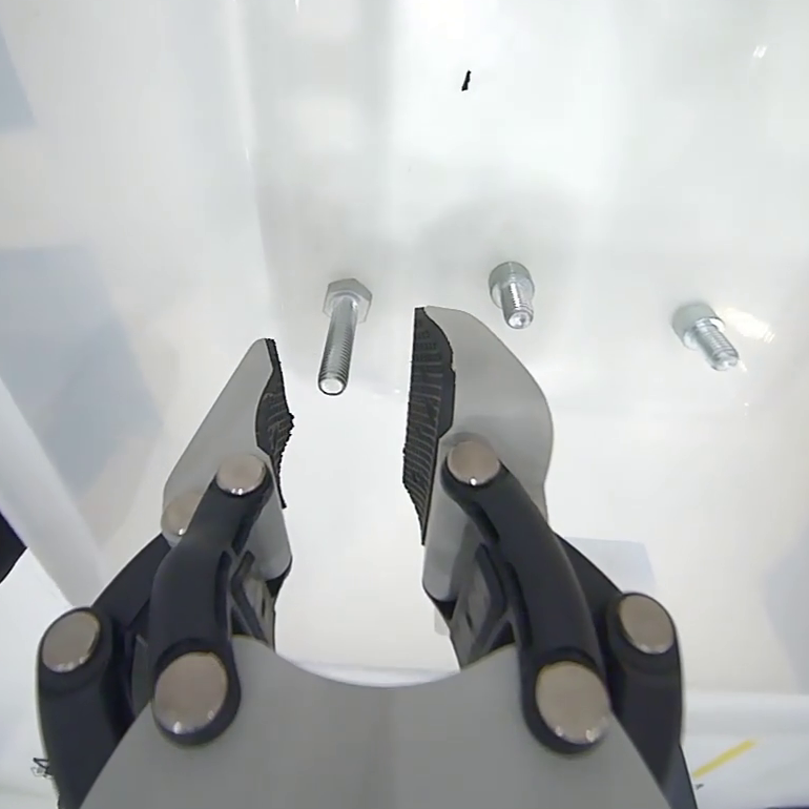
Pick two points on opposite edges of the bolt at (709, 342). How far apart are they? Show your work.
Physical span ≈ 2.4 cm
Edge pixels: (683, 306), (729, 369)
Span in pixels = √((729 - 683)² + (369 - 306)²) = 78 px
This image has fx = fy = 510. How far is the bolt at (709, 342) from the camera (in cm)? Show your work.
Depth = focal length · physical span / span in pixels = 510 · 2.4 / 78 = 15.7 cm
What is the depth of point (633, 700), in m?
0.061
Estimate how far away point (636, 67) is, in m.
0.111
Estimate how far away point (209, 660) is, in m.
0.059
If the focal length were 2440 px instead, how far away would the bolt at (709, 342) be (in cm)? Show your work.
Depth = focal length · physical span / span in pixels = 2440 · 2.4 / 78 = 75.1 cm
